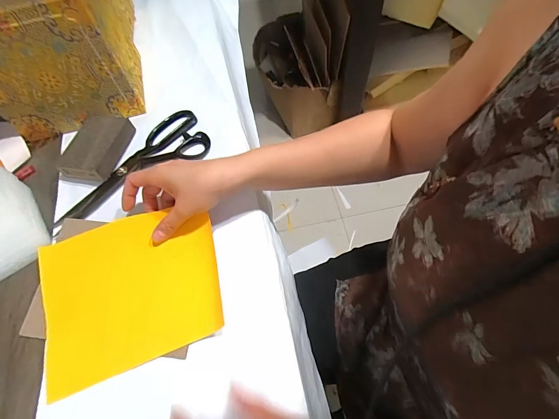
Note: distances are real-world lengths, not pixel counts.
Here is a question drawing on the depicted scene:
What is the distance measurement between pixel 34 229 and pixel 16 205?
3.6 centimetres

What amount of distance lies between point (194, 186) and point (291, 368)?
22.0 cm

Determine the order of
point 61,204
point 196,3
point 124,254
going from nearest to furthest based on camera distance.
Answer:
1. point 124,254
2. point 61,204
3. point 196,3

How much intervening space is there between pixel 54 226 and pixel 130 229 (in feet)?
0.376

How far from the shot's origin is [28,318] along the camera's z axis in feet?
1.225

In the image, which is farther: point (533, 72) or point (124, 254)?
point (124, 254)

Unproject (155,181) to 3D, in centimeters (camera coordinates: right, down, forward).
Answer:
(-14.1, -3.2, 37.0)

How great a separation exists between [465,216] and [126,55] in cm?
51.5

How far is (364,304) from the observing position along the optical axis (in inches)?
17.45

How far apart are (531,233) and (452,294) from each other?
65mm

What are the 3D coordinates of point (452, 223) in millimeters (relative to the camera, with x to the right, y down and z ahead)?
(113, 9, 213)

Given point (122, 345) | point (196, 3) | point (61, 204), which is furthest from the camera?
point (196, 3)

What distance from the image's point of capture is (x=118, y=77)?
45.5cm

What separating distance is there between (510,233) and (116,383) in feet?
1.225

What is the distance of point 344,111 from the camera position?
1.390 meters

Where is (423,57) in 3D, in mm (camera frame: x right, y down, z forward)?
(561, -591, 1270)

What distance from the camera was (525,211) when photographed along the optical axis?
0.574ft

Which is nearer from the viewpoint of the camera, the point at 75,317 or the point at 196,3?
the point at 75,317

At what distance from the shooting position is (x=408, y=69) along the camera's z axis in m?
1.287

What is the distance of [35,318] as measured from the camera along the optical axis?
37.3cm

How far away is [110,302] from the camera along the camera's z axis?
37.2 cm

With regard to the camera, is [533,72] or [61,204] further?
[61,204]

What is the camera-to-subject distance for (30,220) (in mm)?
404
